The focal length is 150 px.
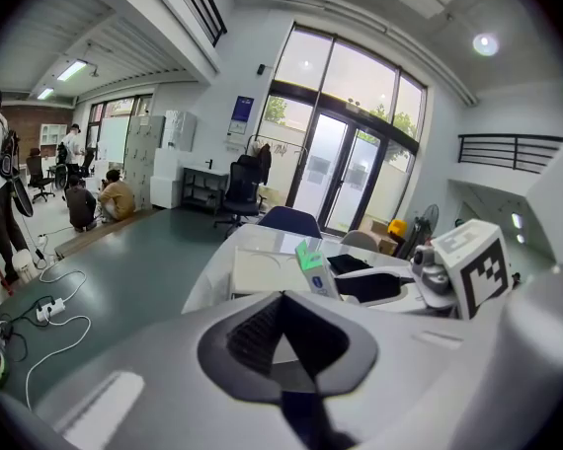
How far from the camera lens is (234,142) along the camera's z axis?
2.27 m

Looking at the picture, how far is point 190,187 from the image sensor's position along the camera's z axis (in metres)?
2.34

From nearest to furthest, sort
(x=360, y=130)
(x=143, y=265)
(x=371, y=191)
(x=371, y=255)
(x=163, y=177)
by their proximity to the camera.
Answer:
(x=371, y=255) → (x=143, y=265) → (x=163, y=177) → (x=360, y=130) → (x=371, y=191)

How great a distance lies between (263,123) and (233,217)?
1.82m

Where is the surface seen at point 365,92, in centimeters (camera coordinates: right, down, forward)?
(172.0, -265.1, 212.2)

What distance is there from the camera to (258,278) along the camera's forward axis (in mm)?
284

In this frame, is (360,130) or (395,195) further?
(395,195)

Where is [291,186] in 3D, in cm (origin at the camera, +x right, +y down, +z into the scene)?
(20.2, -75.2, 278.9)

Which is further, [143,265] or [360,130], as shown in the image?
[360,130]

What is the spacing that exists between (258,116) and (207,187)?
152.1 centimetres

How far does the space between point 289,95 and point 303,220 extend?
270.3cm

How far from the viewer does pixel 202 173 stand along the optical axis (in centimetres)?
215.3

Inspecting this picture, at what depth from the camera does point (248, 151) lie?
2173 millimetres

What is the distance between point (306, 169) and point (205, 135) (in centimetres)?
196.9

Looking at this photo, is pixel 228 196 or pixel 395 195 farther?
pixel 395 195

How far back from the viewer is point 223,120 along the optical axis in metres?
2.12

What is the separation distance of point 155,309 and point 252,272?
3.496 ft

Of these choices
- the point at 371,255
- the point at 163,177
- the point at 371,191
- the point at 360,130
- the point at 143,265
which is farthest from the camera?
the point at 371,191

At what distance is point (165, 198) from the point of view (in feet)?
6.85

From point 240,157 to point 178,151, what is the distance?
1.04 m

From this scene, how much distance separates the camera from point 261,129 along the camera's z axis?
8.048ft

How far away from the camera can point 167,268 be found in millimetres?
1129

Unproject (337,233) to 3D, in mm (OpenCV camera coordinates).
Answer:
(1226, 188, 3156)
